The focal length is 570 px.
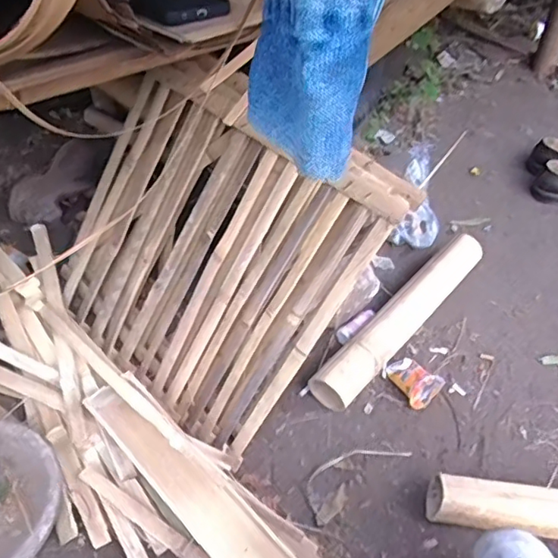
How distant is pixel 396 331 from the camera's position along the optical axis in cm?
104.6

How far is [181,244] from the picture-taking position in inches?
35.89

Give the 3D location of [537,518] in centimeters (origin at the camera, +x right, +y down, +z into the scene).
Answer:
(37.8, 35.0, 82.6)

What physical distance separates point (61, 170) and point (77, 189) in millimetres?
53

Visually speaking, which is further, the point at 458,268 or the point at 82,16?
the point at 458,268

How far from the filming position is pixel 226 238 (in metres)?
0.863

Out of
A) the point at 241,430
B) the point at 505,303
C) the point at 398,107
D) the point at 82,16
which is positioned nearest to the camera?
the point at 82,16

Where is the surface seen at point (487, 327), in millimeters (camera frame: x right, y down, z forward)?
(418, 97, 1136)

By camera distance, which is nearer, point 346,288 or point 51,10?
point 51,10

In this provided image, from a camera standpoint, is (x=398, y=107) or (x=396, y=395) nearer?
(x=396, y=395)

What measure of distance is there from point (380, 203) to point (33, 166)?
37.36 inches

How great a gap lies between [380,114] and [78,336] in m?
1.032

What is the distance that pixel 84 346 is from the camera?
953mm

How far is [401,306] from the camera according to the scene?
1.059 metres

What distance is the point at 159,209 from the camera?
93.2 cm

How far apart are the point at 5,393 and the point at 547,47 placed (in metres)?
1.689

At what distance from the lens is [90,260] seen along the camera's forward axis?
1049 mm

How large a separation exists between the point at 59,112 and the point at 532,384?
1.326 m

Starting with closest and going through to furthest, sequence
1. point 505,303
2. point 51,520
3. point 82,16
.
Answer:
point 82,16, point 51,520, point 505,303

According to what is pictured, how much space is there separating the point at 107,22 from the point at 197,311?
49.8 centimetres

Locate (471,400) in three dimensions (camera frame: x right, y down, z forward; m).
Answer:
(0.344, 0.218, 1.012)

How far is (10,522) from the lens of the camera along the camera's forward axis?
78.6cm

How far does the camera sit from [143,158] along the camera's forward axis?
3.181 feet
